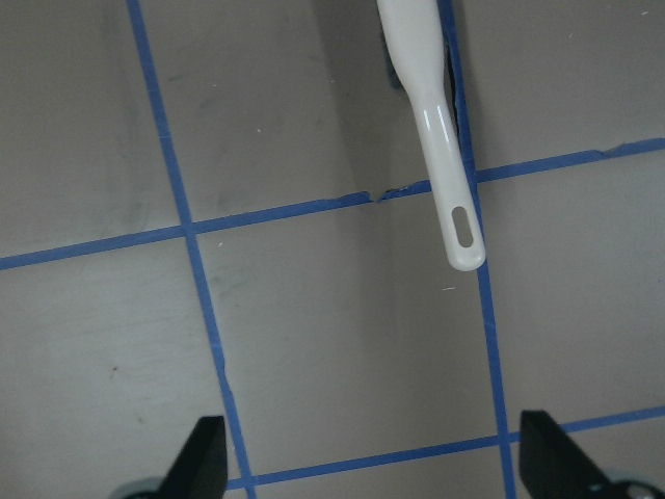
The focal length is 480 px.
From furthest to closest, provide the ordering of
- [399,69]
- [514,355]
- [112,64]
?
1. [514,355]
2. [112,64]
3. [399,69]

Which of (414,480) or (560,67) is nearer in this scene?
(560,67)

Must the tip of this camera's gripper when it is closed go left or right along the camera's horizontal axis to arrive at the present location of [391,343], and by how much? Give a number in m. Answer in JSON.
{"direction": "right", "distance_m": 0.038}

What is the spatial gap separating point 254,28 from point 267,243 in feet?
0.56

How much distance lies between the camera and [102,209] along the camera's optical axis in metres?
0.40

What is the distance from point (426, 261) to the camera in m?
0.41

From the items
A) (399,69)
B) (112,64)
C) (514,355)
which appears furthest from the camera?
(514,355)

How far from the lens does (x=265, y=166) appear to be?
39.4 cm

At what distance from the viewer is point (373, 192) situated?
1.310ft

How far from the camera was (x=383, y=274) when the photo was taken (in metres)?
0.41

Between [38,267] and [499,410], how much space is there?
1.379 ft

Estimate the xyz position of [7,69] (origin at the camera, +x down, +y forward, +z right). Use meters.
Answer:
(-0.144, 0.378, -0.257)

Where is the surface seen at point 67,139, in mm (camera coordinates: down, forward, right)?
(-90, 388, -215)

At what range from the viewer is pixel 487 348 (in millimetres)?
425

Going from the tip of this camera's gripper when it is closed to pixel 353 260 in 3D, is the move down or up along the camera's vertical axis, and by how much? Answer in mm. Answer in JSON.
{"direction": "up", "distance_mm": 50}

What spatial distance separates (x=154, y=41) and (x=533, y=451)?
14.98 inches

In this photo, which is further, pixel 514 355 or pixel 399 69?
pixel 514 355

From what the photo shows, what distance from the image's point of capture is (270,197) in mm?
399

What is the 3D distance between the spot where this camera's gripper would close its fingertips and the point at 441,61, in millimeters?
259

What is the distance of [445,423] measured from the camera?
43.8cm

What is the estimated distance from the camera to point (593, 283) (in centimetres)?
41.4

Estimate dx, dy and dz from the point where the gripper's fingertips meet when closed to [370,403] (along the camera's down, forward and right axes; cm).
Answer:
(7.9, 27.3, 2.1)

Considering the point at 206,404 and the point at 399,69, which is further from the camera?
the point at 206,404

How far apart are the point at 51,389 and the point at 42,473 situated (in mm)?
86

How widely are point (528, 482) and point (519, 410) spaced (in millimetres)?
326

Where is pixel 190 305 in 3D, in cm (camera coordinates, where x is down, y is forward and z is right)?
(4.6, 41.5, -12.3)

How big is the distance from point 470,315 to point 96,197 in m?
0.33
